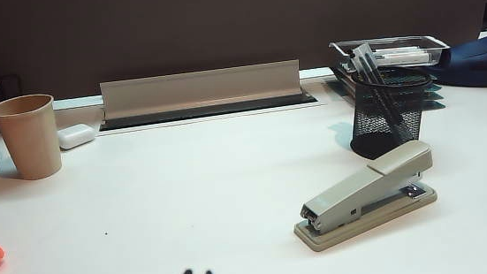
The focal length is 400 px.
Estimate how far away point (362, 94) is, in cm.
50.4
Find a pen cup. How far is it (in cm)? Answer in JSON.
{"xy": [389, 108], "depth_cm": 48.5}
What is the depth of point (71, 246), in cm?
40.0
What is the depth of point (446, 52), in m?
0.73
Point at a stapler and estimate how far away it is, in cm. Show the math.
Pixel: (383, 192)
Opposite edges: (294, 229), (431, 166)
Size in the image = √((431 - 294)² + (229 - 166)²) = 151 px
Real size ≈ 15.1 cm
Distance from the camera = focal length · real size / size in the image = 400 · 15.1 / 151 = 40.0 cm
